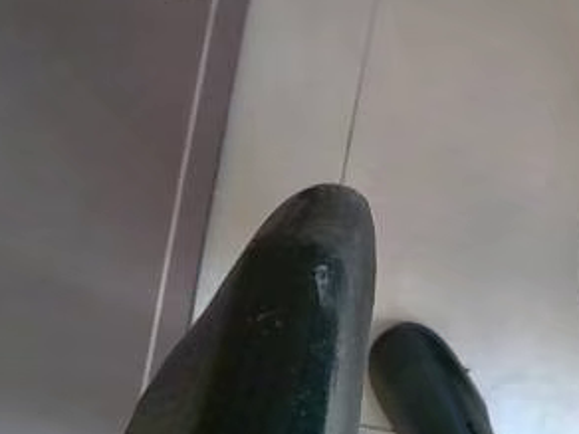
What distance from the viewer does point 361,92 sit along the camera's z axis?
621mm

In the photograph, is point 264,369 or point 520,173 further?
point 520,173

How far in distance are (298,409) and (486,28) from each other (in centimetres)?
59.1

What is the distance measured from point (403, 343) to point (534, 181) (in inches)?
6.35

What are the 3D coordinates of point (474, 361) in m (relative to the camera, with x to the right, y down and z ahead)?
(0.144, 0.112, 0.615)

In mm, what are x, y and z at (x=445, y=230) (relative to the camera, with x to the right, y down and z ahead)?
(121, 10, 616)

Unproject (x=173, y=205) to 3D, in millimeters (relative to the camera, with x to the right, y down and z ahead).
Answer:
(-86, -11, 637)

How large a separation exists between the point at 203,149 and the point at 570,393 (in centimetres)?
34.1

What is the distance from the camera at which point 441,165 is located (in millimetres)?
615

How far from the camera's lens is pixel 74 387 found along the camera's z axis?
649mm

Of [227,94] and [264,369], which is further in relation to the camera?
[227,94]

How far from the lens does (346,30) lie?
24.43 inches

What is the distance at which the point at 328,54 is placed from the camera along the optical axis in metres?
0.62

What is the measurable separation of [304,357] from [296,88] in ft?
1.88

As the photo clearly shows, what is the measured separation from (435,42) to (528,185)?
0.13 m

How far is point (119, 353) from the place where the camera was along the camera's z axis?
64.4 cm

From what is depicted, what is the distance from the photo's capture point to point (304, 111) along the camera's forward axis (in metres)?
0.63

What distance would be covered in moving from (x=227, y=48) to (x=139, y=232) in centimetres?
15.6

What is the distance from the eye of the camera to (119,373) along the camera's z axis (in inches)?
25.38

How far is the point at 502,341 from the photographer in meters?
0.61
